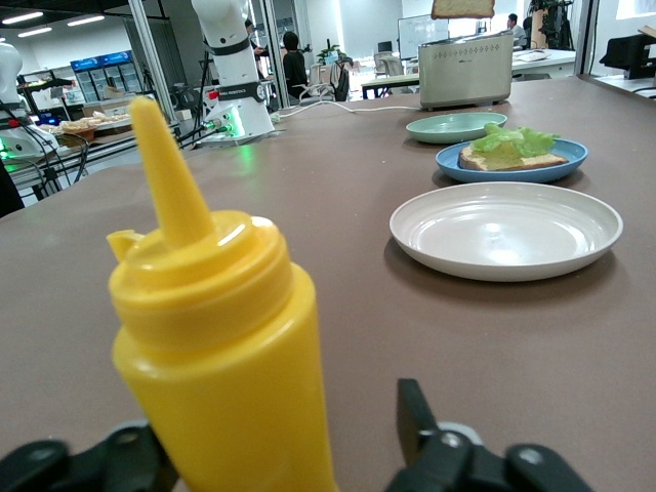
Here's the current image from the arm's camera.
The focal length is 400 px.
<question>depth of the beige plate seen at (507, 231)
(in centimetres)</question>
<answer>38.9</answer>
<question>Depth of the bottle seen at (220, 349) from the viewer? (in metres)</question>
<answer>0.082</answer>
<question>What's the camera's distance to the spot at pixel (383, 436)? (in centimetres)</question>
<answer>20.6</answer>
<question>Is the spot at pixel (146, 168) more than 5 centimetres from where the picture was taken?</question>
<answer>Yes.</answer>
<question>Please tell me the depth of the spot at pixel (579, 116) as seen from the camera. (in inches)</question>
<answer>32.8</answer>
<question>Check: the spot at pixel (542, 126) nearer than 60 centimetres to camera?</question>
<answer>No.</answer>
